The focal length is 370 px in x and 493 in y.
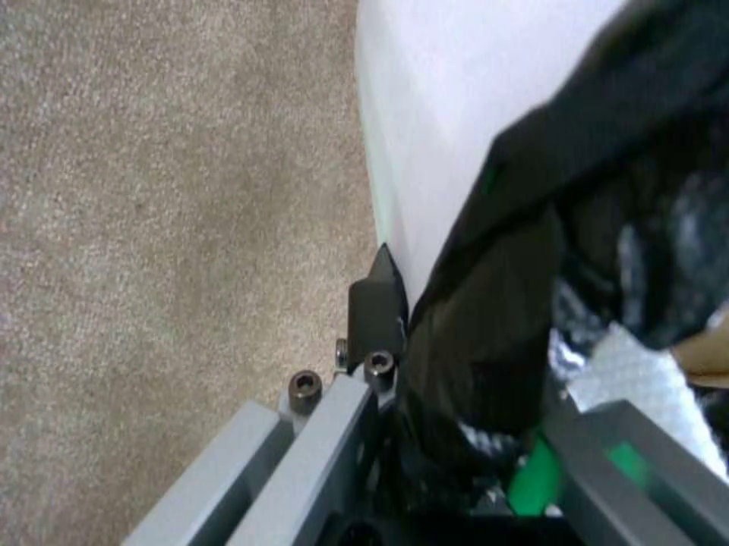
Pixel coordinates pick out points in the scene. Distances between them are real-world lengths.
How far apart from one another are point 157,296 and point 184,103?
112 millimetres

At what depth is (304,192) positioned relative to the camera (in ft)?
1.16

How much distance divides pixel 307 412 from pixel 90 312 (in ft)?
0.79

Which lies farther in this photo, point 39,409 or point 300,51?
point 300,51

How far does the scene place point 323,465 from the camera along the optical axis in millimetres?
69

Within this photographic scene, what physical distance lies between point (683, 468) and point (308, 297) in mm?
329

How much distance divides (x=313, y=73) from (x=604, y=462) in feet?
1.09

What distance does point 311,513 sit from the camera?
6.3 centimetres

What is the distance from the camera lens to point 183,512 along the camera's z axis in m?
0.06

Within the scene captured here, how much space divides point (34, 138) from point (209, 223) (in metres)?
0.11

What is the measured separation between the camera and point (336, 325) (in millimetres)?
404

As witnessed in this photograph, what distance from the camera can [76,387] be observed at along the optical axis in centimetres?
25.6

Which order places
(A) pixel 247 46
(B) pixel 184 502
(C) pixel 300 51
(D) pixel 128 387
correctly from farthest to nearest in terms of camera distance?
(C) pixel 300 51, (A) pixel 247 46, (D) pixel 128 387, (B) pixel 184 502

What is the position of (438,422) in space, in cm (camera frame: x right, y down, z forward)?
(1.4, 2.1, 7.0)

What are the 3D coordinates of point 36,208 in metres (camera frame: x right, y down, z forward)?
(-0.205, -0.029, 0.231)

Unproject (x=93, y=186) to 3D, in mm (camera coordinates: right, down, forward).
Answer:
(-181, -42, 248)

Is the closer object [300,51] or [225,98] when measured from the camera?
[225,98]

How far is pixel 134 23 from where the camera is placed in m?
0.25

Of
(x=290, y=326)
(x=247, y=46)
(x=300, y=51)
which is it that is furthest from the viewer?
(x=290, y=326)

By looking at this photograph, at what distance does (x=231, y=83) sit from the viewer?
297 millimetres

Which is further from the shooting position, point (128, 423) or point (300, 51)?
point (300, 51)

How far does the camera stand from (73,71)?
0.768 ft

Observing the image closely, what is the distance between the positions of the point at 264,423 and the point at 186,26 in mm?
273
